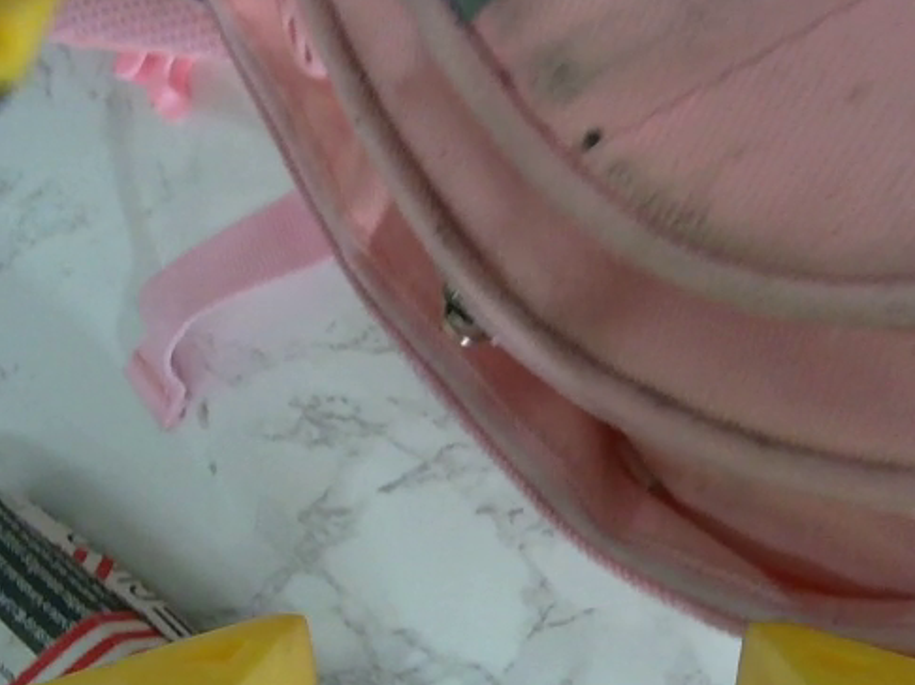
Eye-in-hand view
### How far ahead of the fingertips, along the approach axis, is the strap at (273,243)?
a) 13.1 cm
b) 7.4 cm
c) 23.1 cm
a

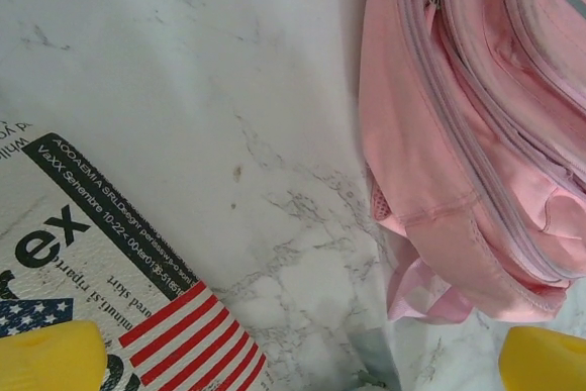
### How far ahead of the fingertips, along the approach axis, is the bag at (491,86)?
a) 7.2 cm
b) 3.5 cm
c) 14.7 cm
c

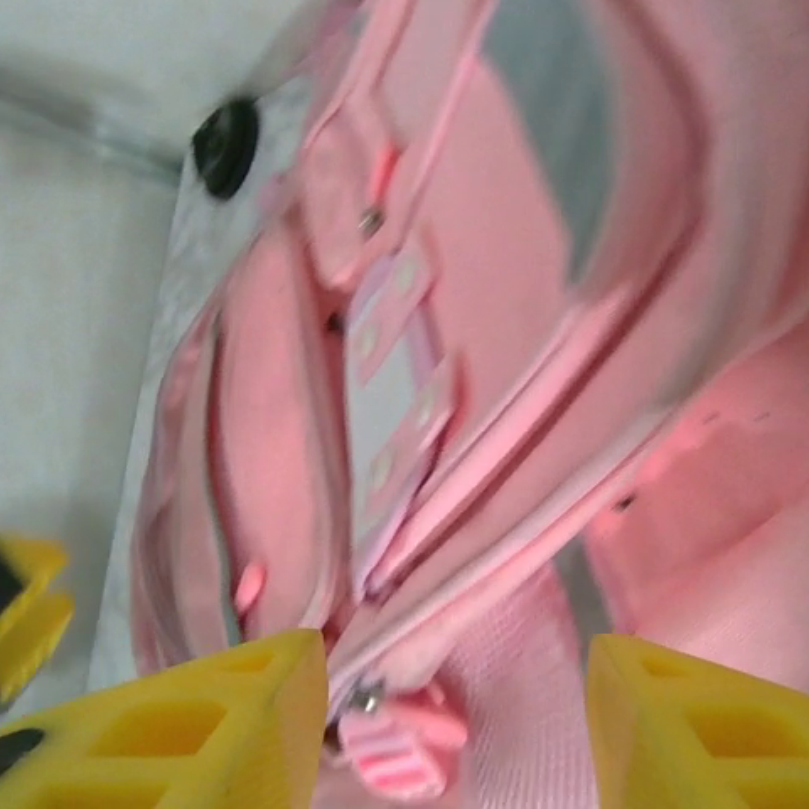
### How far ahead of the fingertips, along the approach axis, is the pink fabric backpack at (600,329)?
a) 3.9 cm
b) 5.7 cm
b

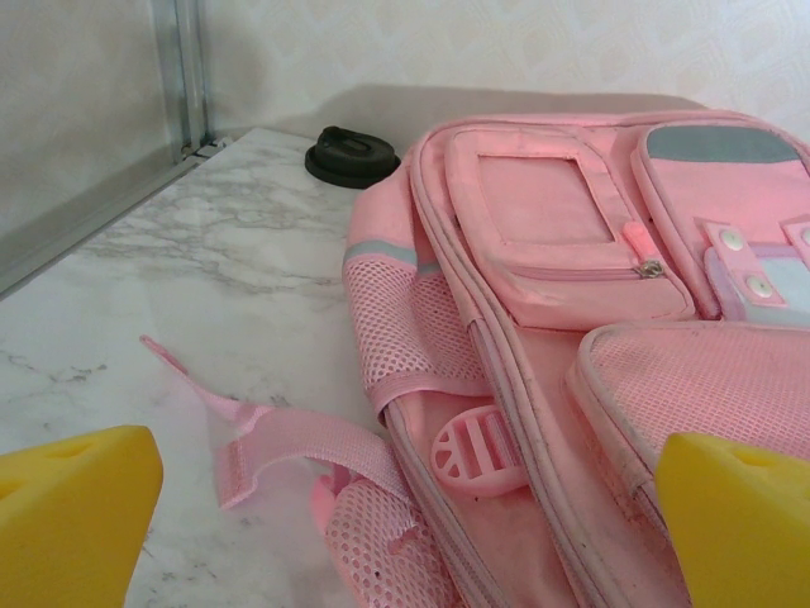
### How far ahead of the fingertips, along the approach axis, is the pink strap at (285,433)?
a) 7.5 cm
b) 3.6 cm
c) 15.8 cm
a

